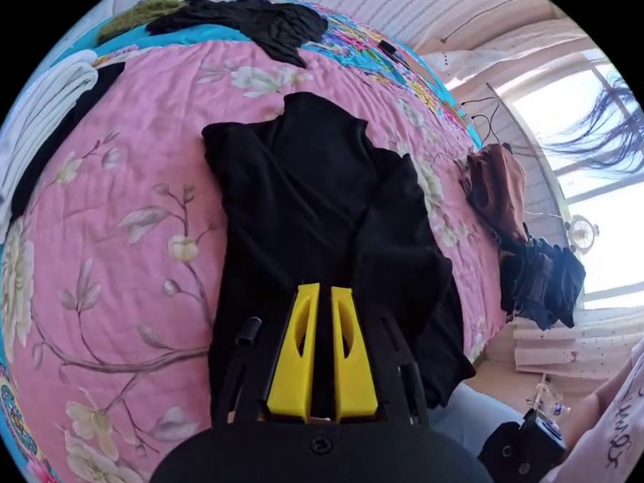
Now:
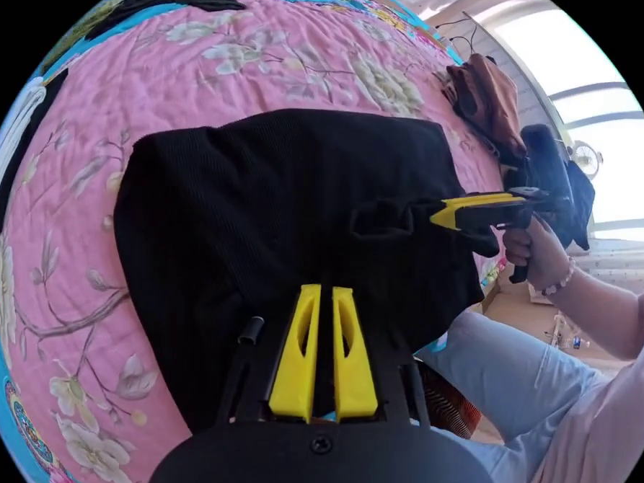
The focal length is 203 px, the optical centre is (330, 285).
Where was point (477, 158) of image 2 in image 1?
[480, 249]
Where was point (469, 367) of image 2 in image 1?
[450, 433]
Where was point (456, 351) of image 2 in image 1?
[441, 416]
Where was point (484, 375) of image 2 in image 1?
[463, 441]
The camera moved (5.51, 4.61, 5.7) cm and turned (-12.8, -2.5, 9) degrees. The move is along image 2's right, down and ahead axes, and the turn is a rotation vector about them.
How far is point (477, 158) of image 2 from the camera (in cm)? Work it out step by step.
Same point in image 1: (480, 249)
Lens distortion: too large to triangulate
Depth by eye: about 39.1 cm
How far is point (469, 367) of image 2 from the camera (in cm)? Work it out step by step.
Same point in image 1: (450, 433)
Lens distortion: too large to triangulate
Depth by eye: about 39.5 cm
